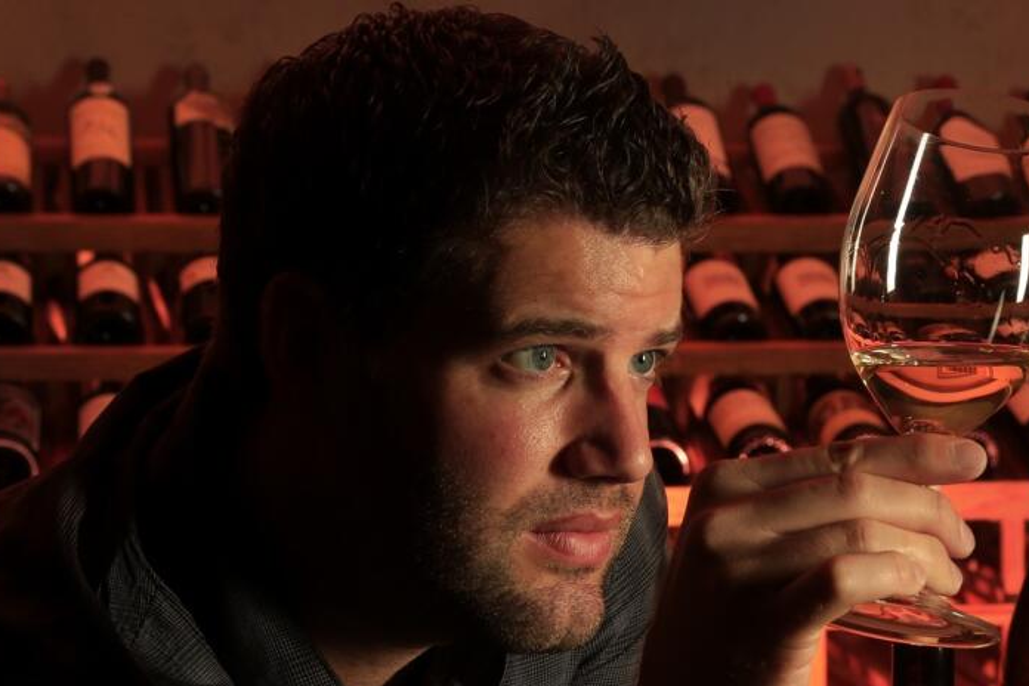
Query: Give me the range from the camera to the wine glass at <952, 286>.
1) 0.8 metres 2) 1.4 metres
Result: 2
